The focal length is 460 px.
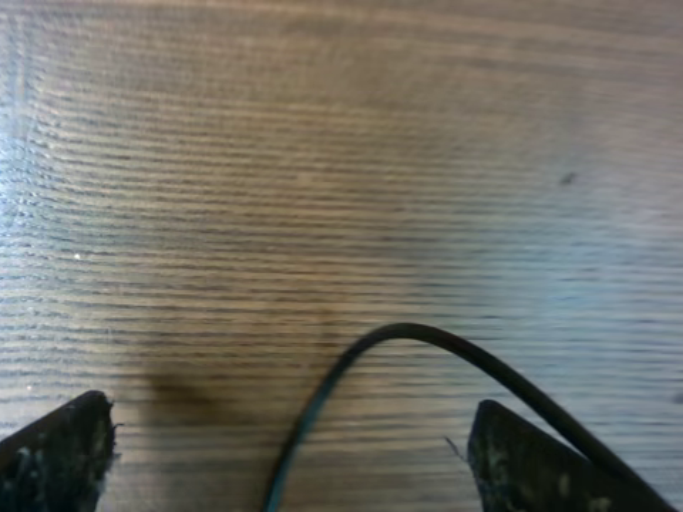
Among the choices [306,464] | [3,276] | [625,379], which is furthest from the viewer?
[625,379]

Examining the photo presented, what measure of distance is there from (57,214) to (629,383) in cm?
16.1

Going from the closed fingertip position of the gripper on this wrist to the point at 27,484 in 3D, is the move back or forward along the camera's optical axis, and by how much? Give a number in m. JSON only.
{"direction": "back", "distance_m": 0.031}

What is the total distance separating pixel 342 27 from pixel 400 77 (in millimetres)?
19

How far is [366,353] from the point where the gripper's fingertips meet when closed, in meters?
0.032

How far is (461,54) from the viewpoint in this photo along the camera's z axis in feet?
0.392

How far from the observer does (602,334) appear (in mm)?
137

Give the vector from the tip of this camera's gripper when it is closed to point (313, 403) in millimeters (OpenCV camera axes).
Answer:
(3, 4, 24)

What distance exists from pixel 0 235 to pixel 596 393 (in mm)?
162

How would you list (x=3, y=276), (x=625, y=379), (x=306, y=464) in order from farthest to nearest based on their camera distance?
(x=625, y=379) → (x=306, y=464) → (x=3, y=276)

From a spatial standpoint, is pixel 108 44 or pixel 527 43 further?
pixel 527 43

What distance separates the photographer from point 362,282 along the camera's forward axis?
0.119 metres

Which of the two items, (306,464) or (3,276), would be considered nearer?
(3,276)

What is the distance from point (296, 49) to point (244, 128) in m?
0.023

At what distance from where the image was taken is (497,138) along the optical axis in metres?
0.124

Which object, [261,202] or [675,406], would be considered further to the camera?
[675,406]

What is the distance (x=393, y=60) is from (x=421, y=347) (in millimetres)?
74

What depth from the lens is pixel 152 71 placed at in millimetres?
102

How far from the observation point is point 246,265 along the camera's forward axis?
0.112 meters

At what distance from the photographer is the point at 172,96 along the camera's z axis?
0.104m

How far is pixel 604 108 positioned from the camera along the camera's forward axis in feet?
0.428

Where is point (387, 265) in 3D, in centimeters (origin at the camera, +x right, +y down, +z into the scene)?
(1.2, 0.2, 12.0)

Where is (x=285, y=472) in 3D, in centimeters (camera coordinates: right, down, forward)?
(-1.5, 5.7, 11.9)

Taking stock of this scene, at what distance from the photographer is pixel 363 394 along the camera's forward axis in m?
0.122

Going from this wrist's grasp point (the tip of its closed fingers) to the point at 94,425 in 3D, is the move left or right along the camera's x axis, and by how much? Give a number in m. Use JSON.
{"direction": "left", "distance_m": 0.038}

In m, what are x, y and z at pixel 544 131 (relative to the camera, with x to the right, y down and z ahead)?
(0.053, -0.033, 0.127)
